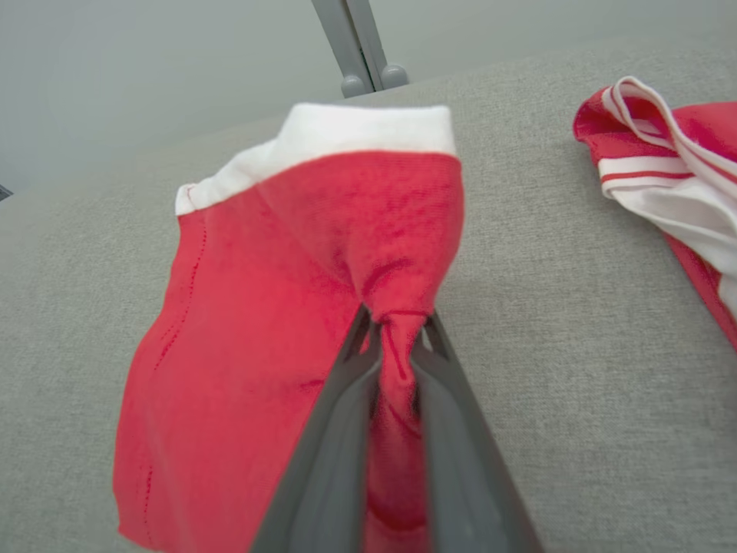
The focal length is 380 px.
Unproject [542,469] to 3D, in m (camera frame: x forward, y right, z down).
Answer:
(0.146, 0.069, 0.076)

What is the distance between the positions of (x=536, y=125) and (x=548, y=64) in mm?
80

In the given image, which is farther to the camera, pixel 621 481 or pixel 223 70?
pixel 223 70

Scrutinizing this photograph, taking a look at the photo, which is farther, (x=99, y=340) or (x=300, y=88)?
(x=300, y=88)

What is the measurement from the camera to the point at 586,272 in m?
0.18

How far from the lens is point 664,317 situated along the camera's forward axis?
157 mm

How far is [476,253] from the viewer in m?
0.20

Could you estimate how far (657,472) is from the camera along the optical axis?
13.3 centimetres

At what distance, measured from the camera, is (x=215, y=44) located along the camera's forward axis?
0.59 m

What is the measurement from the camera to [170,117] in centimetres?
72.3

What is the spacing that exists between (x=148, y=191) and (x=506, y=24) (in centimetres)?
50.5

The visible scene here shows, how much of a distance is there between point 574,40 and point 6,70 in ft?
3.16

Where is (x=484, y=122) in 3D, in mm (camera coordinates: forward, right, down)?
(259, 81, -107)

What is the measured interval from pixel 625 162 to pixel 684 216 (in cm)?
4.2

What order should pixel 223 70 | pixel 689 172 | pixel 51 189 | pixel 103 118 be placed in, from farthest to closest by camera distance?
pixel 103 118, pixel 223 70, pixel 51 189, pixel 689 172

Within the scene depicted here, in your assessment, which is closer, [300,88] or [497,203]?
[497,203]

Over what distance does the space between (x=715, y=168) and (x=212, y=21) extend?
2.148ft

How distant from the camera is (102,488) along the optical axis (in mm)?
205

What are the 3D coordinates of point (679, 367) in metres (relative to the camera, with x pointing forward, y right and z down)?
(0.147, 0.126, 0.037)

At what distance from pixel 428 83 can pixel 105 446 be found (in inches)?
13.83

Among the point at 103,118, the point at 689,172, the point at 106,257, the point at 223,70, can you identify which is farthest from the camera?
the point at 103,118

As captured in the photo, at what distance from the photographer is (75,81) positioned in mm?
680

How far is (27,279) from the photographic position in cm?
34.3
